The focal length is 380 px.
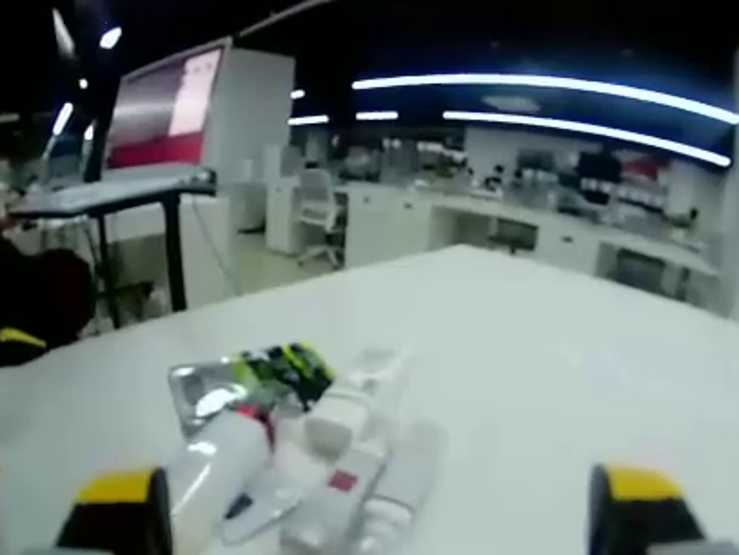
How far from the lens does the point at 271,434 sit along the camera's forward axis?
9.78 inches

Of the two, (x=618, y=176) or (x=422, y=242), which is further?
(x=618, y=176)

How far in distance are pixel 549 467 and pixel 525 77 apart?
190.78 inches

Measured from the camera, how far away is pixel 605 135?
3.88 metres

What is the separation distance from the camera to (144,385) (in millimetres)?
319

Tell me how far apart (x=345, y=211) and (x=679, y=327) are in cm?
300.2

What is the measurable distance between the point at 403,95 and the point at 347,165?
49.84 inches

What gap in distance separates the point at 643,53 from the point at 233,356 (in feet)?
13.18

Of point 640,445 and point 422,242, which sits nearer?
point 640,445

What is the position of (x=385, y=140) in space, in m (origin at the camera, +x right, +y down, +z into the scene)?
(0.214, -1.883, 4.978)

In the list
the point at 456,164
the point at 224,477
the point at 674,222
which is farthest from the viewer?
the point at 456,164

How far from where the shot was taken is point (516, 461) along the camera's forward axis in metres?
0.26

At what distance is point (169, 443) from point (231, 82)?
480.9 cm

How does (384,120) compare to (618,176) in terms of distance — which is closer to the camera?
(618,176)

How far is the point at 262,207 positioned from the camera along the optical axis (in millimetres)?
4542

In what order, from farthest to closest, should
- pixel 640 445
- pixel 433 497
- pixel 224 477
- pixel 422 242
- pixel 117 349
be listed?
pixel 422 242, pixel 117 349, pixel 640 445, pixel 433 497, pixel 224 477

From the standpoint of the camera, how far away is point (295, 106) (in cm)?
498.4

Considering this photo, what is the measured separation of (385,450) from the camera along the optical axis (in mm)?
230

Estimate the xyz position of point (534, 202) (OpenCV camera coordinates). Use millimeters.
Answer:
(2085, -990, 4460)

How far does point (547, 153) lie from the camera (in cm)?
438.6

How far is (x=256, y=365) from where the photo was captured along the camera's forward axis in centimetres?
37.1

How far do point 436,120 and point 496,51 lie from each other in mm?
1381

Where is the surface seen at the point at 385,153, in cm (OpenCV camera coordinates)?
(21.5, -170.6, 501.2)
